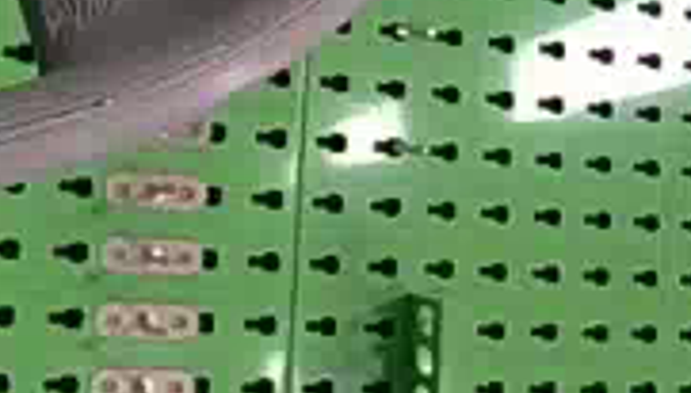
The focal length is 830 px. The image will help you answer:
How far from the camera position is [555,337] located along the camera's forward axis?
0.728 m

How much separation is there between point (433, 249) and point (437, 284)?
0.094ft

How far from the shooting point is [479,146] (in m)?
0.712

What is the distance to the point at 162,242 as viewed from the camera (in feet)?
2.085

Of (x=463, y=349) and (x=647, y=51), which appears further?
(x=647, y=51)

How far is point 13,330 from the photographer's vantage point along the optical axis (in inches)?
23.77

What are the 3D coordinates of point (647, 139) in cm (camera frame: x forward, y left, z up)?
(75.8, -27.2, 5.3)

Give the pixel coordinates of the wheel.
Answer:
(127, 104)

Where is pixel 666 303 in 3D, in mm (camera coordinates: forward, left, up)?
(757, -287, -95)

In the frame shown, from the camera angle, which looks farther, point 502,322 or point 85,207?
point 502,322

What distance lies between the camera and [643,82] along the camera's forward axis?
2.493 ft

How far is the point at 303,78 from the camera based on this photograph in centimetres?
67.4

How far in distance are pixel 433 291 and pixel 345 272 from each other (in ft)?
0.255

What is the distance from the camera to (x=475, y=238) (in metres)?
0.708

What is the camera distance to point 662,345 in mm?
753

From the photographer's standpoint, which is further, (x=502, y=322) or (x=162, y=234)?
(x=502, y=322)

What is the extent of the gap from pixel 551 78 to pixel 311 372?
12.97 inches

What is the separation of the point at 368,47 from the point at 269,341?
0.254 meters
